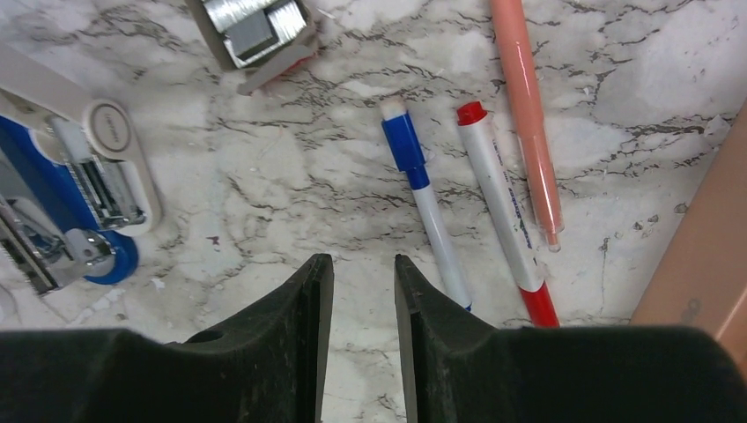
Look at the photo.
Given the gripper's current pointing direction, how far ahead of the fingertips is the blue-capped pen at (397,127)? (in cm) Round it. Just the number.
5
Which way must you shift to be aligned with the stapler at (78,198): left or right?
left
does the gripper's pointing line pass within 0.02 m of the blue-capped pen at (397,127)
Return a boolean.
false
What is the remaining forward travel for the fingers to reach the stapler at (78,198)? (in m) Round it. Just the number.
0.04
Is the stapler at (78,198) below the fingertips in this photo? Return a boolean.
false
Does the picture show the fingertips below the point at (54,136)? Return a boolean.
true
